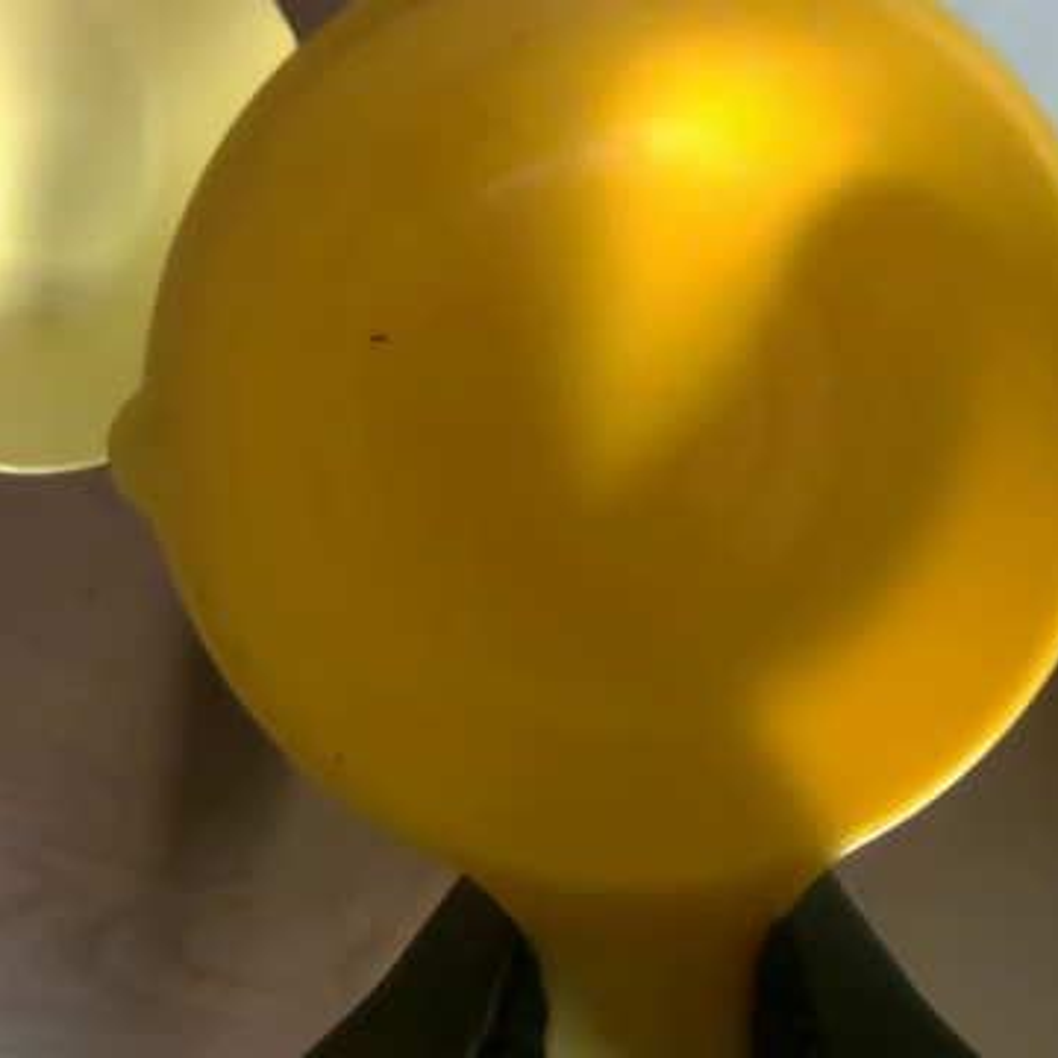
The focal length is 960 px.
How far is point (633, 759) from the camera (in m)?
0.083
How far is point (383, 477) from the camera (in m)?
0.085
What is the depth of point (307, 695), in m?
0.079
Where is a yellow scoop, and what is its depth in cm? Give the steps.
Position in the image: (636, 445)
Edge pixels: (242, 121), (997, 735)
Apparent span = √((997 − 242)² + (735 − 121)²) = 973 px
Physical span ≈ 8.0 cm
Depth = focal length × physical span ÷ apparent span = 960 × 8.0 ÷ 973 = 7.9 cm
